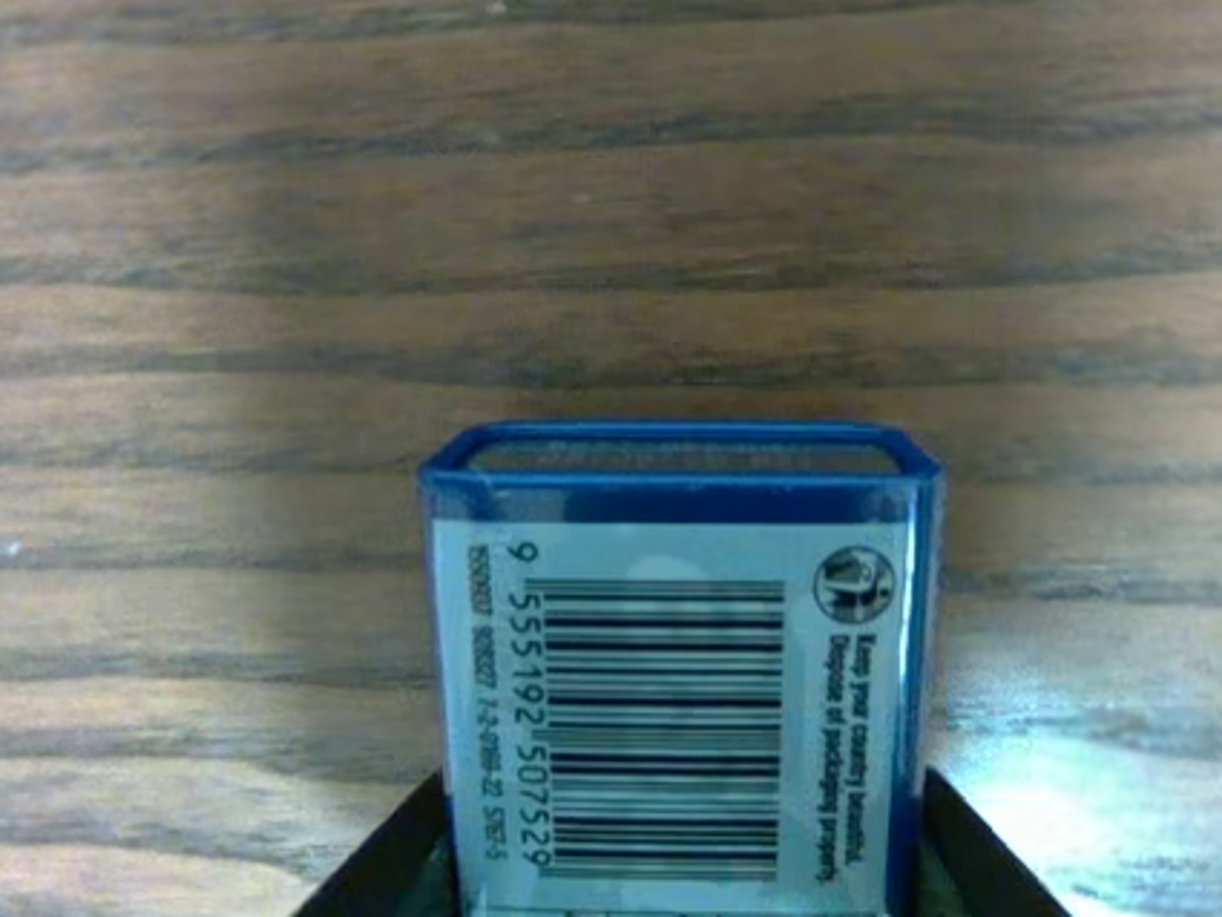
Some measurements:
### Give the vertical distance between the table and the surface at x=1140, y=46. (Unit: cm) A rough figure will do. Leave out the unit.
0

